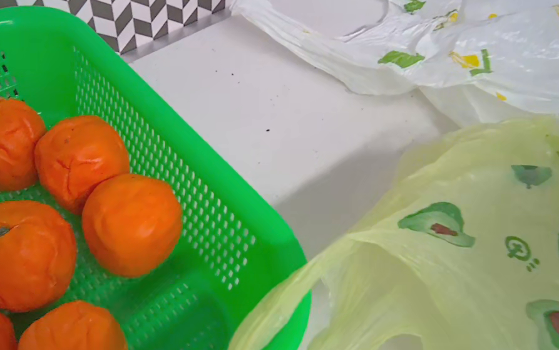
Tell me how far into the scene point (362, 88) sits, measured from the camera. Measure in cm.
52.6 centimetres

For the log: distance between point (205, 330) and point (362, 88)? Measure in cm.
33.1 centimetres

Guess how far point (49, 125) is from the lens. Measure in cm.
38.3 centimetres

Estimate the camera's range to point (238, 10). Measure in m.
0.536 metres

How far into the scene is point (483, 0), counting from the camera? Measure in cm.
56.3 centimetres

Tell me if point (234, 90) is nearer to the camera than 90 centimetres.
yes

